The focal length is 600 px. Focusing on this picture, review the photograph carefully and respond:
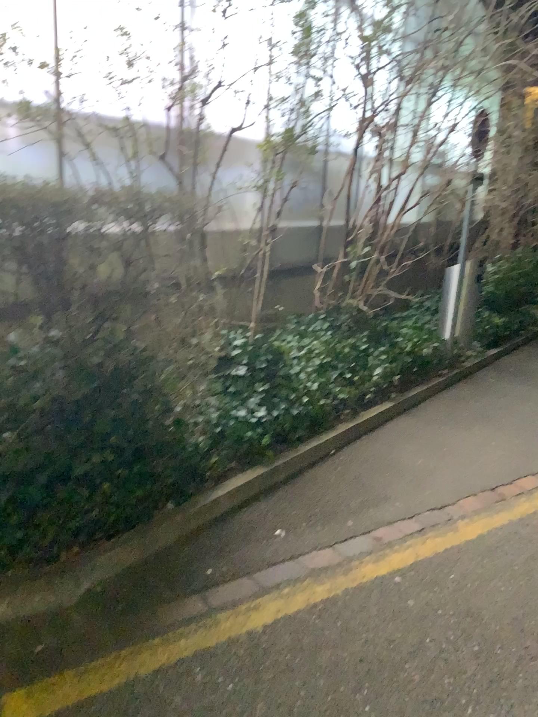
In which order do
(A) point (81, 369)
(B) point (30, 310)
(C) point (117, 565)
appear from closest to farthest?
(B) point (30, 310) < (A) point (81, 369) < (C) point (117, 565)

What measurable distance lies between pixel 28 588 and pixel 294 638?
99 cm

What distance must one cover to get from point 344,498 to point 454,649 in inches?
42.3

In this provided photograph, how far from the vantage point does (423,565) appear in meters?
2.60

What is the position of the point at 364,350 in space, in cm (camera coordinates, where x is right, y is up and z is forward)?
(76, 0, 468)

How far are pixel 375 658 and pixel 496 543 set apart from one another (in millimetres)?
1061

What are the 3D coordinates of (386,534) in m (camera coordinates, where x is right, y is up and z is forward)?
(0.56, -0.87, 2.82)

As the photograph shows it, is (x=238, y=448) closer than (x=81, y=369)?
No

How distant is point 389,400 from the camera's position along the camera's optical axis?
4.40 metres

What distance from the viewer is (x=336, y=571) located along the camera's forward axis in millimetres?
2518

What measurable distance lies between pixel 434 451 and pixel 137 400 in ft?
6.91

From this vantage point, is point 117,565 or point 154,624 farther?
point 117,565

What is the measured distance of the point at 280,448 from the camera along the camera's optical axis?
3467mm

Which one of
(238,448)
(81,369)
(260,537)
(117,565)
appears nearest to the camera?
(81,369)

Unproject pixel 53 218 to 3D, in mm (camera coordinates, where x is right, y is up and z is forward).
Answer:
(-727, 448, 2018)

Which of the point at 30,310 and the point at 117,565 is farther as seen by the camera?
the point at 117,565

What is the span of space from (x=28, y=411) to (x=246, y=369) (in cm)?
166

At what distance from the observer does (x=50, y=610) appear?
215cm

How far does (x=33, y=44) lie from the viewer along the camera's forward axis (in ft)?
9.53

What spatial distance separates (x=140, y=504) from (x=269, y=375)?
1.35 m

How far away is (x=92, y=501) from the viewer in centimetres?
247

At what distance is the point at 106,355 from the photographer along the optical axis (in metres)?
2.26

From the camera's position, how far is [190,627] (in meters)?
2.12
